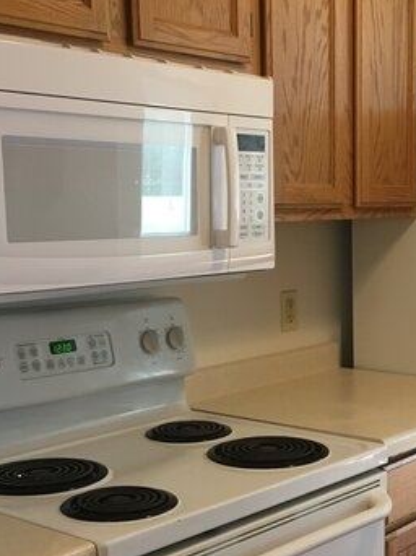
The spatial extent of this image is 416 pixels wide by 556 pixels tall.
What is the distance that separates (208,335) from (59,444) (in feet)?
1.99

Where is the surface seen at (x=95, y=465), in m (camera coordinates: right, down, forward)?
(-0.21, 0.35, 1.71)

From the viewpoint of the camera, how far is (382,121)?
2362 millimetres

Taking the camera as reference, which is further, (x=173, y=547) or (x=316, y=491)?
(x=316, y=491)

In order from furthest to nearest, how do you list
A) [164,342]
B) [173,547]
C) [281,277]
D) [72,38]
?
1. [281,277]
2. [164,342]
3. [72,38]
4. [173,547]

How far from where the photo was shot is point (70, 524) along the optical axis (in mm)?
1384

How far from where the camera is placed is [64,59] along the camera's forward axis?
157 centimetres

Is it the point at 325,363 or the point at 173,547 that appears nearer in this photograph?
the point at 173,547

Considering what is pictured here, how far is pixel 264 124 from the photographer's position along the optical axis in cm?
192

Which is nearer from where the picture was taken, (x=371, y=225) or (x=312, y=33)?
(x=312, y=33)

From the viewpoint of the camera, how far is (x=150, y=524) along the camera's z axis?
137 centimetres

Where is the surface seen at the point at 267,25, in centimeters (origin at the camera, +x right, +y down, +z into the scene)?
(13, -54, 204)

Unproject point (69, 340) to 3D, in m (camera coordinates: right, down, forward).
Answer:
(-0.28, 0.13, 1.91)

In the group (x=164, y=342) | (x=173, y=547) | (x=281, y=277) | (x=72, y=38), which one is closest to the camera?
(x=173, y=547)

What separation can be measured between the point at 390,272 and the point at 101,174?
1212 mm

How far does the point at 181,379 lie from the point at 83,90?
0.79 metres

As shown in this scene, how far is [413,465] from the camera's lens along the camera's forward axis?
6.54ft

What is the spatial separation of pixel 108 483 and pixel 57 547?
341 millimetres

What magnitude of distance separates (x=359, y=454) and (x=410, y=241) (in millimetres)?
949

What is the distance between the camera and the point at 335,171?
2.24 metres

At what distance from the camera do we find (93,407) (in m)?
1.98

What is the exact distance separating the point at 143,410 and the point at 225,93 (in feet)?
2.36

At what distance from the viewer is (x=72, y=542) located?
1.30 m
